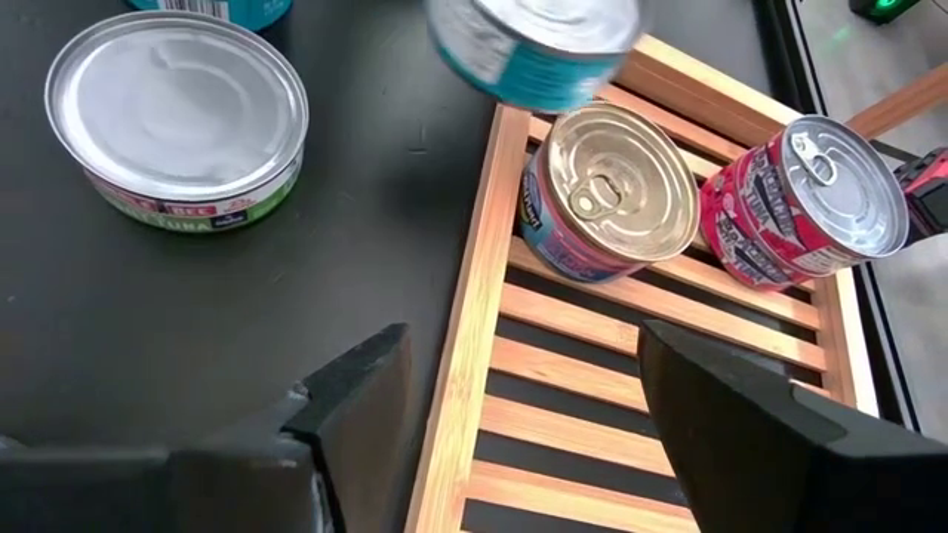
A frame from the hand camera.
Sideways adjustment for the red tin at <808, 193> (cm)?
Approximately 17 centimeters to the right.
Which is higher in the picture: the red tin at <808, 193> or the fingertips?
The red tin at <808, 193> is higher in the picture.
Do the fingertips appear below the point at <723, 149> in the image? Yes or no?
Yes.
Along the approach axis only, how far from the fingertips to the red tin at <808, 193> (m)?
That'd be 0.16 meters.
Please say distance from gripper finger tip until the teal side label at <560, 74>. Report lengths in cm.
approx 12 centimeters
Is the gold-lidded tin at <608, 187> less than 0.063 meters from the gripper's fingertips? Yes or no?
no
